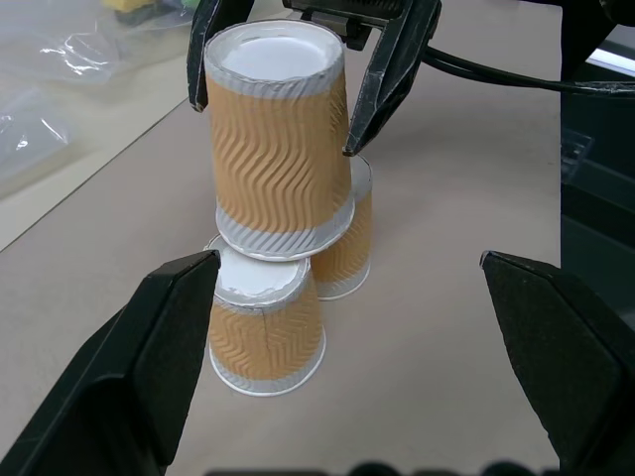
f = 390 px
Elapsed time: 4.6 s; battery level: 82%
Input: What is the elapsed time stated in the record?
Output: 4.6 s
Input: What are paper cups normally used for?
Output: Holding drinks
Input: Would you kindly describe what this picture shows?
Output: A black gripper is at the topmost of three upside-down brown and white paper cups stacked on a plain light surface, with another pair of black gripper fingers in the foreground.
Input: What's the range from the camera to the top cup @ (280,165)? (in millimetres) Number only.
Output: 149
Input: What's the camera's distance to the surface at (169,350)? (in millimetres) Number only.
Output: 70
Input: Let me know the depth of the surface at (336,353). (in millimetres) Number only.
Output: 241
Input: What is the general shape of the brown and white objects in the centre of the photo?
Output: Roughly cylindrical, slightly tapered
